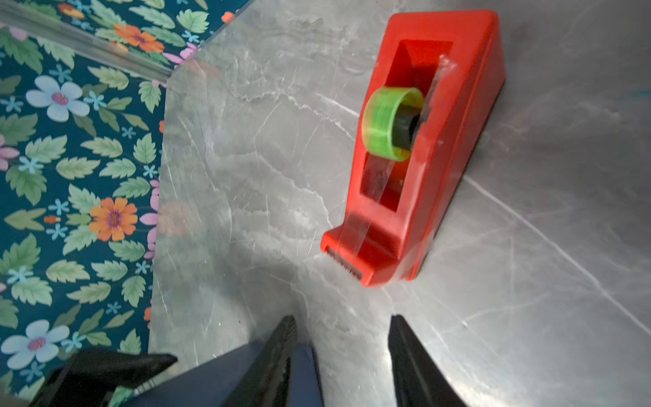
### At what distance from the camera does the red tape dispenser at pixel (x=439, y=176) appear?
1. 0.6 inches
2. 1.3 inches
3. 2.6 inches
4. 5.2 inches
4. 5.2 inches

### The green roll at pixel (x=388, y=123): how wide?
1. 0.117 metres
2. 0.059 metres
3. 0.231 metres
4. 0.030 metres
4. 0.030 metres

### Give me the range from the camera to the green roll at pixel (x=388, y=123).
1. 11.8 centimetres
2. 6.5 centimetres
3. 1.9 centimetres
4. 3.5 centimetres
1. 11.8 centimetres

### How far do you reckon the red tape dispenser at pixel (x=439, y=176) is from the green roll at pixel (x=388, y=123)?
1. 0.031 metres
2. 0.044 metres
2. 0.044 metres

